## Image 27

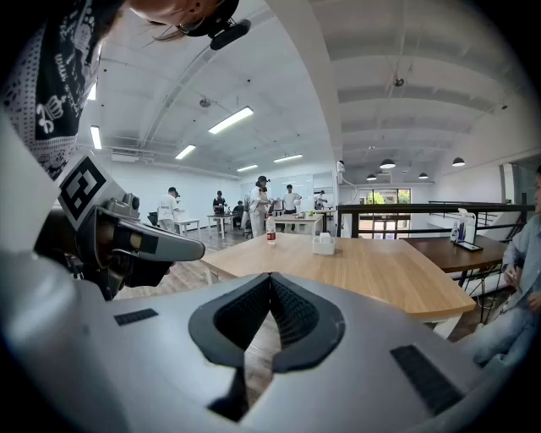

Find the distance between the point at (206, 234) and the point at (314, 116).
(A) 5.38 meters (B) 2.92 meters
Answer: (A)
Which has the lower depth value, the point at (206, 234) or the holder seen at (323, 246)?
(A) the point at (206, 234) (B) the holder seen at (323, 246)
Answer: (B)
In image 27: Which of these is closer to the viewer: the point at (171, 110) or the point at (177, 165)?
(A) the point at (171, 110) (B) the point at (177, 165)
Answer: (A)
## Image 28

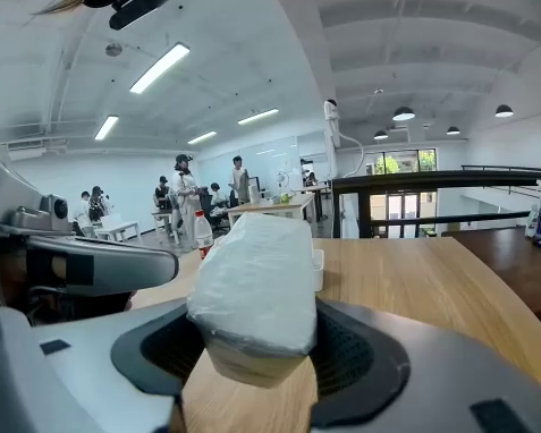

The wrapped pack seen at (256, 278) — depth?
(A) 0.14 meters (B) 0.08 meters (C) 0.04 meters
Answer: (B)
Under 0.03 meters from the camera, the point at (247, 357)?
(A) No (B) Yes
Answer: (A)
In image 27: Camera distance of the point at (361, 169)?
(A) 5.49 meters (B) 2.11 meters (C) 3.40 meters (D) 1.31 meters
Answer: (A)
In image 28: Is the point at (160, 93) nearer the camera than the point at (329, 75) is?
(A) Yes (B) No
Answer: (B)
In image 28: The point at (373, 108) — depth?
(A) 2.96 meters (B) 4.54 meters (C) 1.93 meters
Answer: (B)
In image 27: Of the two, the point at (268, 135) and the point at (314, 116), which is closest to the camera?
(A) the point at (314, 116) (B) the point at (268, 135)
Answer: (A)
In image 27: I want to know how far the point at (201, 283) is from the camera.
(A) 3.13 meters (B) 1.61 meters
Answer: (B)
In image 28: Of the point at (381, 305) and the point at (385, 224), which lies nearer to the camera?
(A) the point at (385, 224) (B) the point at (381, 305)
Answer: (B)
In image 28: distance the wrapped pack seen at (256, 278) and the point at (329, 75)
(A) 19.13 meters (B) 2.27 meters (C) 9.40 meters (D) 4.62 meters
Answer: (B)
